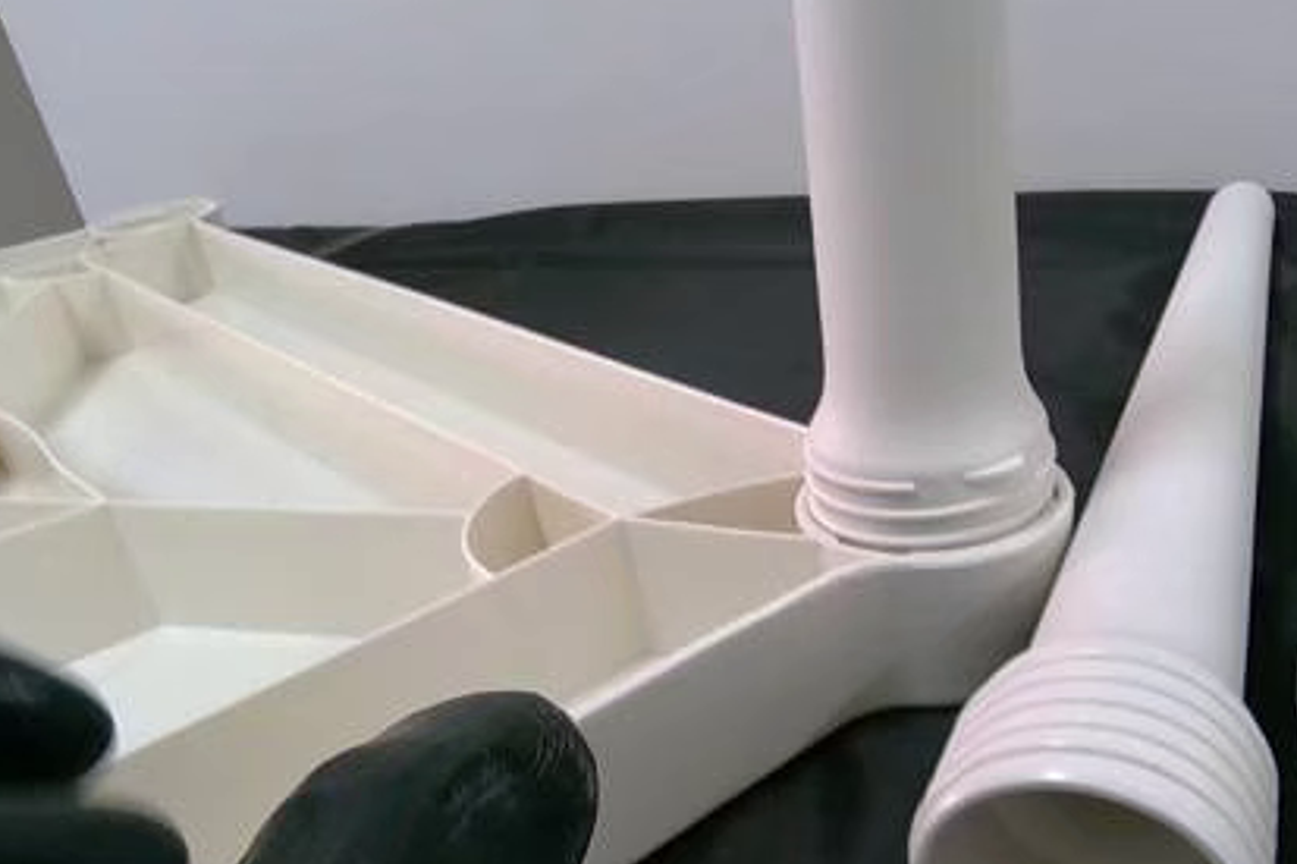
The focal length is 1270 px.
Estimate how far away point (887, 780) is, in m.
0.225
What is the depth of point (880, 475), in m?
0.228
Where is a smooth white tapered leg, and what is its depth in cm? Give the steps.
Pixel: (934, 447)
Edge pixels: (811, 197), (1012, 191)
Size in the image = √((1012 - 811)² + (197 - 191)²) = 201 px
Physical size ≈ 3.5 cm
Distance = focal length · physical size / size in the image = 1270 · 3.5 / 201 = 22.1 cm
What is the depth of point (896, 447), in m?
0.228
